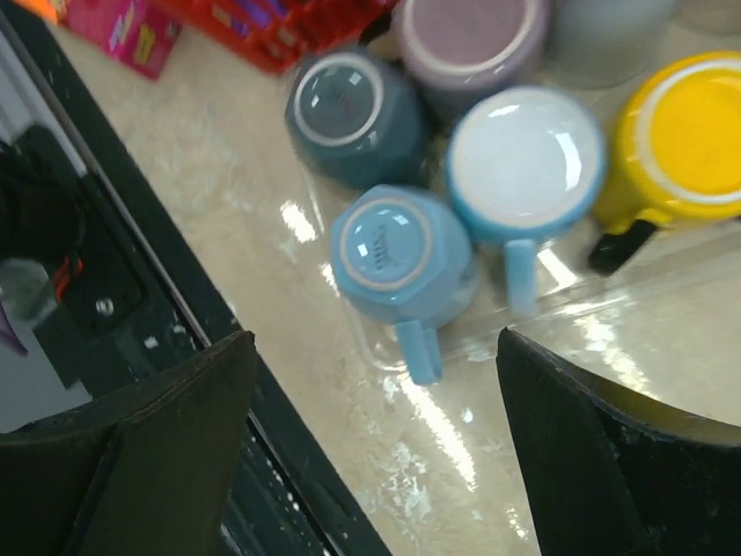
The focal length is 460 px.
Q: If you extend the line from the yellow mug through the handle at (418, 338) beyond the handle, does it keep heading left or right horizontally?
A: left
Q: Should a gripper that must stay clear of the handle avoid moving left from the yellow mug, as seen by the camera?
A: yes
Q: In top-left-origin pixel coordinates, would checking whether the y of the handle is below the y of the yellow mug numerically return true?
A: no
